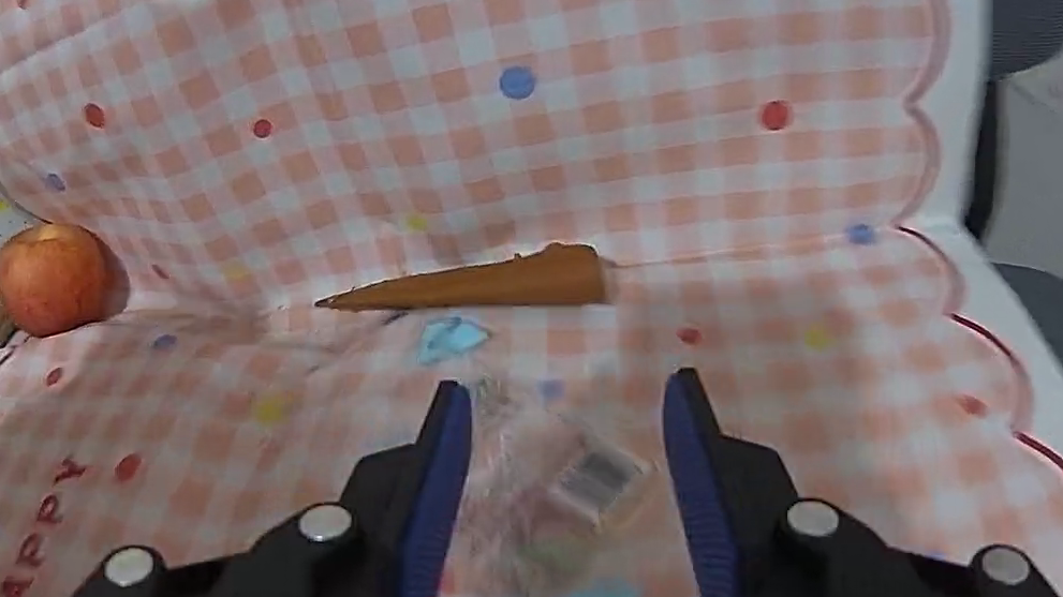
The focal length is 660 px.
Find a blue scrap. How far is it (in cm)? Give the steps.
Pixel: (449, 339)
Endpoints: (418, 345), (486, 330)
Size in pixels = √((486 - 418)² + (345 - 330)²) = 70 px
Actual size ≈ 3.1 cm
Distance from the camera = focal length · actual size / size in pixels = 660 · 3.1 / 70 = 29.2 cm
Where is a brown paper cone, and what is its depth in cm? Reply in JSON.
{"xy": [485, 285], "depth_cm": 29.5}
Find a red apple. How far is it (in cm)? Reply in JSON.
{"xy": [53, 280], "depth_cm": 31.1}
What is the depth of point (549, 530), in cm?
20.7
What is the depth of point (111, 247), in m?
0.354
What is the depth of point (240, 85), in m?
0.277
